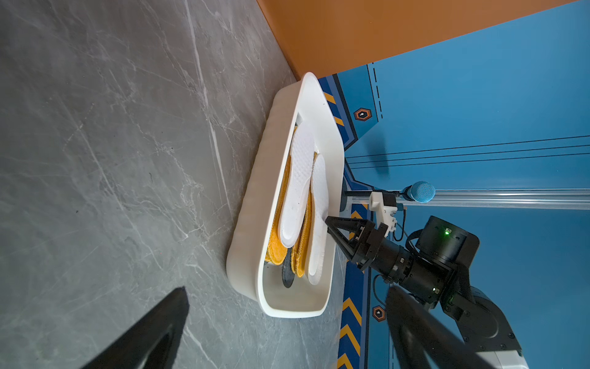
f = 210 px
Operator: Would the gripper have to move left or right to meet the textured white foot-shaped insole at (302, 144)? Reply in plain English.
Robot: With the gripper as reference, the textured white foot-shaped insole at (302, 144) sits to the right.
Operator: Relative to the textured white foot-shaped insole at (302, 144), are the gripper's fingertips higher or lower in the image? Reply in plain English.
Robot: The gripper's fingertips are lower in the image.
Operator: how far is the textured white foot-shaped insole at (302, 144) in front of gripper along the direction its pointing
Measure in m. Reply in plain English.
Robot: In the pointing direction, the distance still to close between the jaws and the textured white foot-shaped insole at (302, 144) is 0.296 m.
